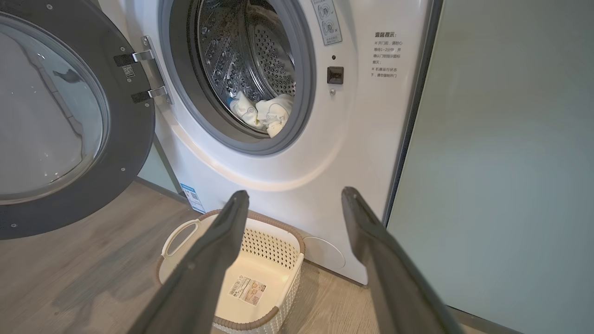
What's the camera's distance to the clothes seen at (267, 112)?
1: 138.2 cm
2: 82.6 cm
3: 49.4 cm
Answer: 3
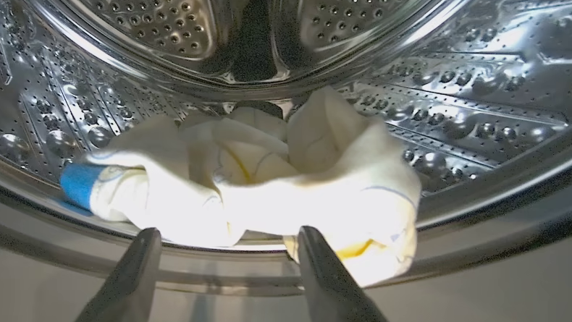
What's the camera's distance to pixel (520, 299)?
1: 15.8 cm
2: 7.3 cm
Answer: 1
